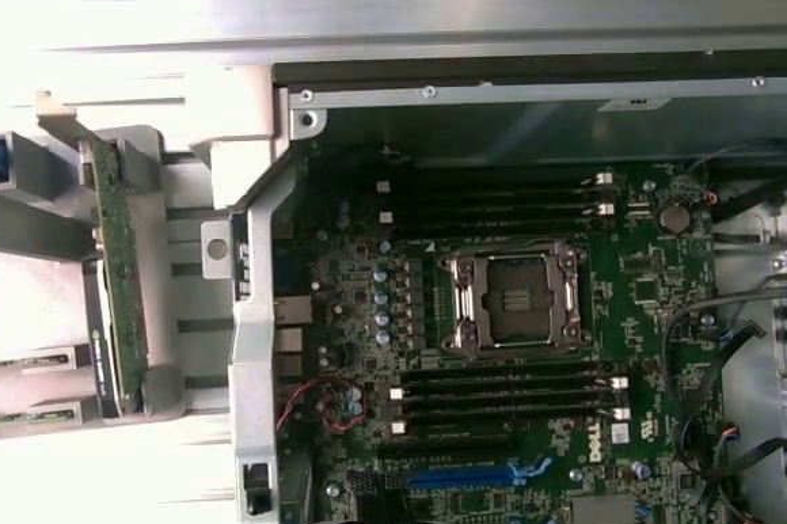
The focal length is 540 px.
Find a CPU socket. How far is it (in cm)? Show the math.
Pixel: (517, 292)
Opposite edges: (453, 303), (577, 297)
Span in pixels = sqrt((577 - 453)^2 + (303 - 297)^2) = 124 px
Actual span: about 8.5 cm
Distance = focal length * actual span / span in pixels = 540 * 8.5 / 124 = 37.0 cm
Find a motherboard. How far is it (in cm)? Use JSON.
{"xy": [471, 316], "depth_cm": 35.6}
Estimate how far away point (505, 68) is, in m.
0.217
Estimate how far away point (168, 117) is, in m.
0.385
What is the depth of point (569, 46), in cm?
39.0
